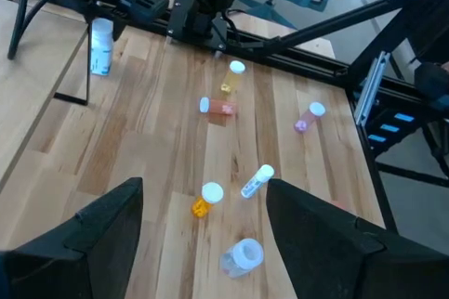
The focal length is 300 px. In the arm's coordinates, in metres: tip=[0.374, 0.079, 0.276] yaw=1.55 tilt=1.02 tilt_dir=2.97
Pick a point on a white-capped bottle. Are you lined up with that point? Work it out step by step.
White-capped bottle: at (252, 188)
Going straight down, the gripper lands: below the picture
Error right in the picture ≈ 0.154 m
Error up in the picture ≈ 0.158 m
Picture right, in the arm's axes = (cos(yaw), sin(yaw)) = (cos(1.55), sin(1.55)) = (0.021, 1.000)
Picture up, in the arm's axes = (-sin(yaw), cos(yaw)) = (-1.000, 0.021)
Move = error right · picture right + error up · picture up = 0.154 · (0.021, 1.000) + 0.158 · (-1.000, 0.021) = (-0.155, 0.157) m
New position = tip + move = (0.374, 0.079) + (-0.155, 0.157) = (0.219, 0.236) m
Distance to move = √((-0.155)² + 0.157²) = 0.221 m
Lined up (within 0.02 m)? 0.221 ≥ 0.02, so no
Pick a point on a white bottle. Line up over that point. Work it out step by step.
White bottle: at (242, 258)
Going straight down, the gripper lands: below the picture
Error right in the picture ≈ 0.115 m
Error up in the picture ≈ 0.050 m
Picture right, in the arm's axes = (cos(yaw), sin(yaw)) = (cos(1.55), sin(1.55)) = (0.021, 1.000)
Picture up, in the arm's axes = (-sin(yaw), cos(yaw)) = (-1.000, 0.021)
Move = error right · picture right + error up · picture up = 0.115 · (0.021, 1.000) + 0.050 · (-1.000, 0.021) = (-0.048, 0.116) m
New position = tip + move = (0.374, 0.079) + (-0.048, 0.116) = (0.326, 0.195) m
Distance to move = √((-0.048)² + 0.116²) = 0.126 m
Already lined up (within 0.02 m)? 0.126 ≥ 0.02, so no
